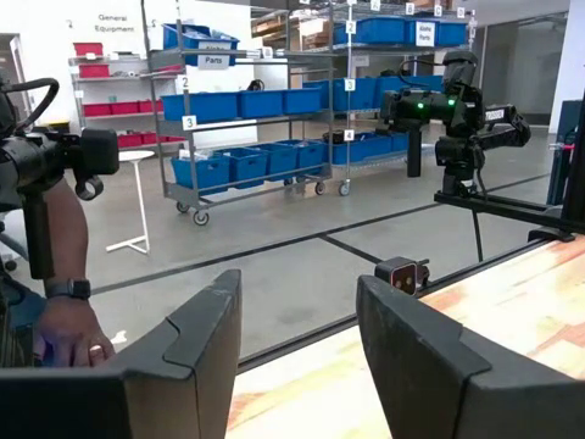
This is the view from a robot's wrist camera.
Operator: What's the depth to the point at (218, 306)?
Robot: 8.0 centimeters
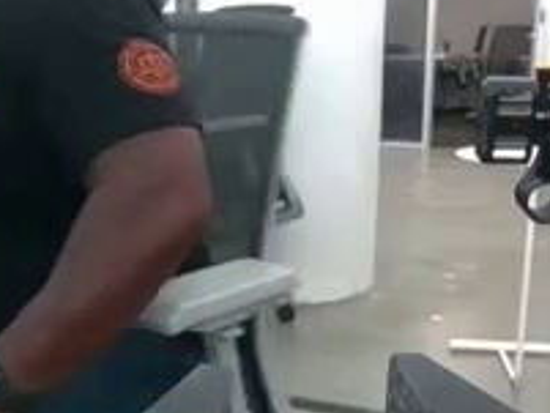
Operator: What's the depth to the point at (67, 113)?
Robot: 68.6 centimeters
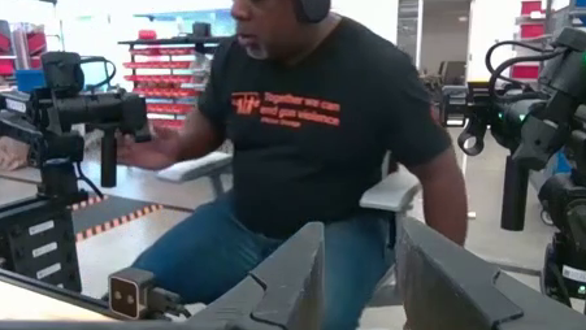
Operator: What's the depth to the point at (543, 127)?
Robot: 44.6 centimeters
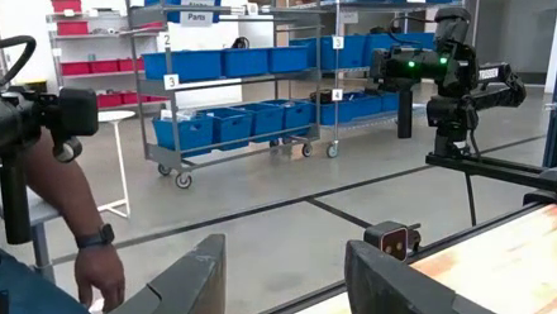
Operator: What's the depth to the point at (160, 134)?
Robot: 296.2 centimeters
